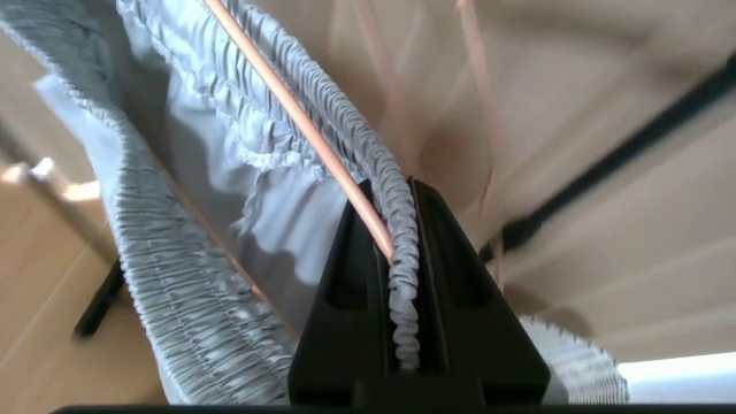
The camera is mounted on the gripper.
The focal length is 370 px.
Pixel column 512, row 39 vs pixel column 100, row 254, which is nearer the lens? Answer: It looks like pixel column 512, row 39 is nearer.
Find the depth of pixel column 710, row 372. I need it in cm. Answer: Depth: 92.6 cm.
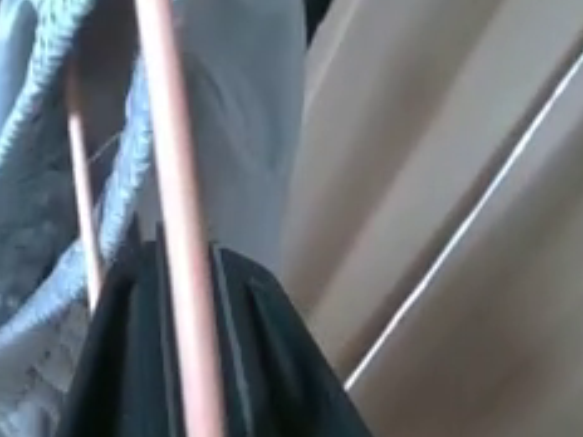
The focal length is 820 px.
Pixel column 471, row 202 vs pixel column 521, row 16, which is nearer the lens? Answer: It looks like pixel column 521, row 16 is nearer.
Find the depth of pixel column 476, row 425. I need it in cm. Answer: Depth: 96.6 cm.
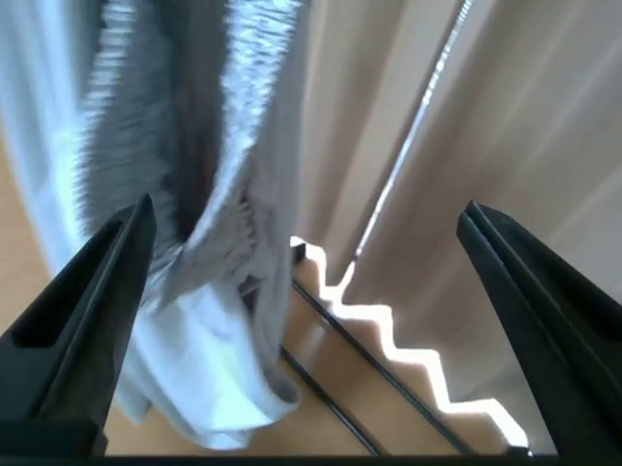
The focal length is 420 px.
Pixel column 543, row 137 vs pixel column 310, row 387, which is nearer the lens? Answer: It looks like pixel column 543, row 137 is nearer.
Find the depth of pixel column 312, row 344. I need it in cm. Answer: Depth: 111.3 cm.
